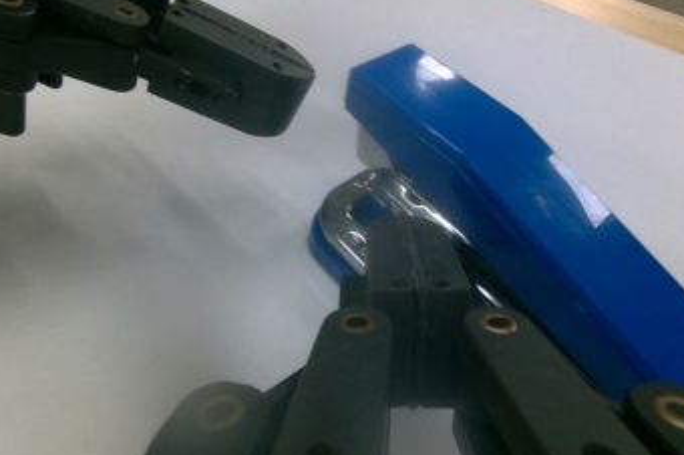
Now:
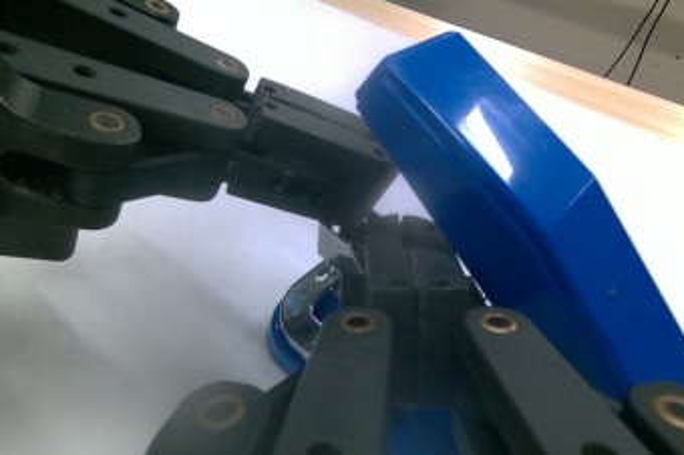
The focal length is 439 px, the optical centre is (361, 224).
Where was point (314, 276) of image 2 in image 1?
[353, 183]
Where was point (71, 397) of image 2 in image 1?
[140, 273]
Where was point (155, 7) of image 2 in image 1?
out of view
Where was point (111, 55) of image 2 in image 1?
moved
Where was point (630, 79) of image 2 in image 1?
out of view
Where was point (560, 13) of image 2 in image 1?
out of view
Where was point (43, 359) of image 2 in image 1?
[119, 242]
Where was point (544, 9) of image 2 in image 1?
out of view
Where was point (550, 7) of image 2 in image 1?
out of view
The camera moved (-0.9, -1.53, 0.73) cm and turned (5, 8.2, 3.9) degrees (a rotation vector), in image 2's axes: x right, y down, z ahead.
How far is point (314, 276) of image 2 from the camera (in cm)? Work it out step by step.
Same point in image 1: (353, 183)
Lens distortion: small
Without the rotation = (353, 183) rotated by (-5, -8.2, -3.9) degrees = (288, 224)
Shift in y = 224 - 276 = -52 px
Pixels from centre = 224 - 224 = 0 px
Depth = (focal length × move down - pixels from centre × move ahead) / shift = (439 × (-1.53) - 0 × 0.73) / (-52) = (-671.67 - 0) / (-52) = -671.67 / (-52) = 12.9 cm
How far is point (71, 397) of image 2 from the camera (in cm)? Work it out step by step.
Same point in image 1: (140, 273)
Lens distortion: small
Without the rotation = (140, 273) rotated by (-5, -8.2, -3.9) degrees = (56, 337)
Shift in y = 337 - 397 = -60 px
Pixels from centre = 337 - 224 = 113 px
Depth = (focal length × move down - pixels from centre × move ahead) / shift = (439 × (-1.53) - 113 × 0.73) / (-60) = (-671.67 - 82.49) / (-60) = -754.16 / (-60) = 12.6 cm
